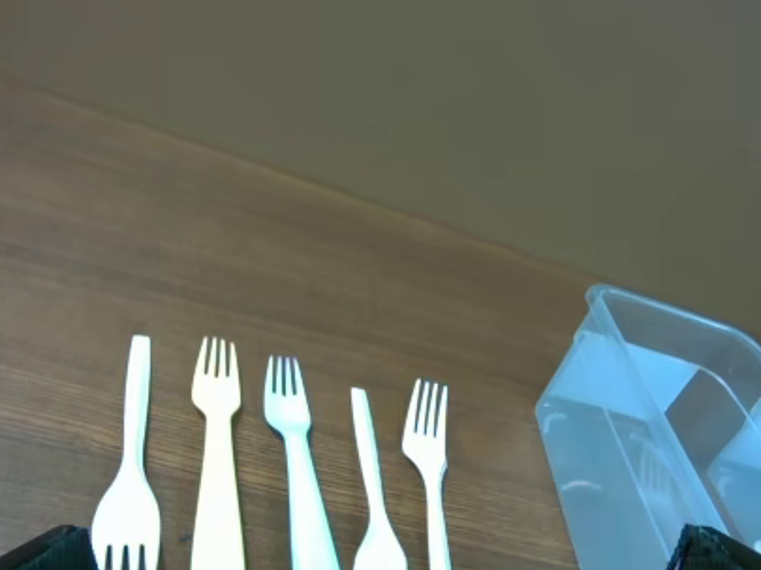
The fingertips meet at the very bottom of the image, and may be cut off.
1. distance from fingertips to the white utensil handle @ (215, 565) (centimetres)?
18.5 cm
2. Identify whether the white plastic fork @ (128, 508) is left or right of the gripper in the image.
Left
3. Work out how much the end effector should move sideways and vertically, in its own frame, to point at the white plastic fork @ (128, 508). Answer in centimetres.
Left: 11.1 cm, down: 10.6 cm
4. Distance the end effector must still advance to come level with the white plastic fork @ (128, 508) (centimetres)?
13.0 cm
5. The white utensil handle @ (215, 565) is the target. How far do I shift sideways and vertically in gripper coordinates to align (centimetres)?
Left: 7.3 cm, down: 12.4 cm
